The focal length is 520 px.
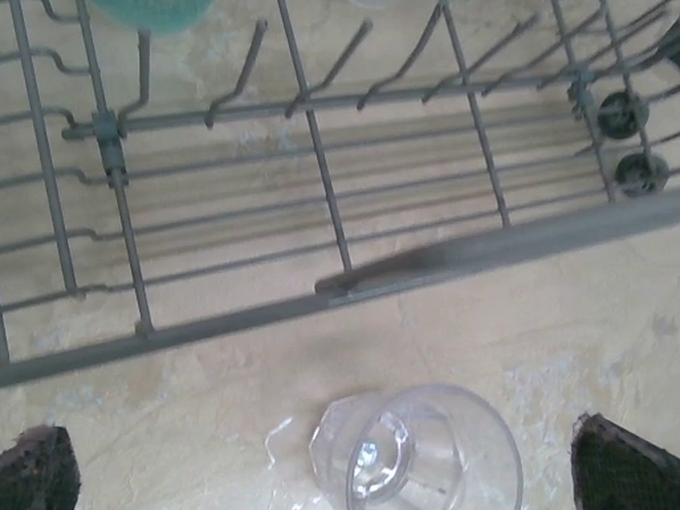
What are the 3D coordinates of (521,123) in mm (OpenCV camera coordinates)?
(130, -94, 380)

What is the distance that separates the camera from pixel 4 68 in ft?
0.895

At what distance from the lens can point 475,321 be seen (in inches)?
13.11

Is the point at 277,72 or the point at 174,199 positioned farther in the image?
the point at 277,72

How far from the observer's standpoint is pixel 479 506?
0.240 metres

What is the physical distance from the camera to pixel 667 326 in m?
0.380

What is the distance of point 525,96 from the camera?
387 mm

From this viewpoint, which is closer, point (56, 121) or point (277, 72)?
point (56, 121)

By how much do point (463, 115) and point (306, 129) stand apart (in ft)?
0.379

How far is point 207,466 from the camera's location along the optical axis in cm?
26.4

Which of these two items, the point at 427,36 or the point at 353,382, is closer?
the point at 353,382

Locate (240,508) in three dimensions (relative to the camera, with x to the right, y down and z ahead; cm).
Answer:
(-5.2, 13.3, 26.5)

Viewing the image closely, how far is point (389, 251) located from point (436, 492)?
14.0 centimetres

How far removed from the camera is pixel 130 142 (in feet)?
0.950

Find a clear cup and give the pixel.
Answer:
[420,480]

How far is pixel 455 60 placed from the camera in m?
0.376

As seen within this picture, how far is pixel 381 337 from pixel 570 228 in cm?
21.3

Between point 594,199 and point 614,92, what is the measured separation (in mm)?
90
